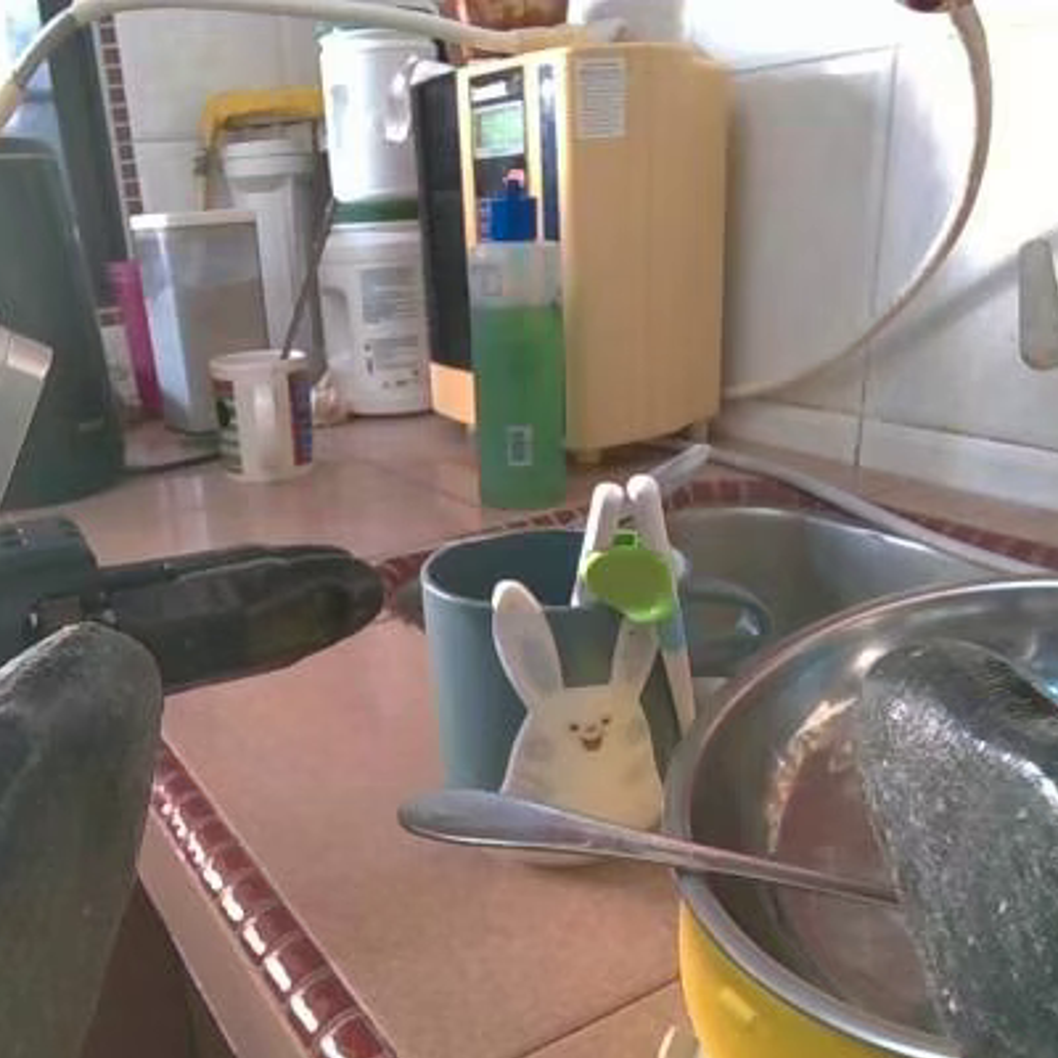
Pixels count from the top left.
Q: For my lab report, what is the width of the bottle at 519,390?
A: About 0.059 metres.
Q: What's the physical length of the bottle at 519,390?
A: About 0.212 metres.
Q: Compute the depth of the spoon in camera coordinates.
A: About 0.239 metres.
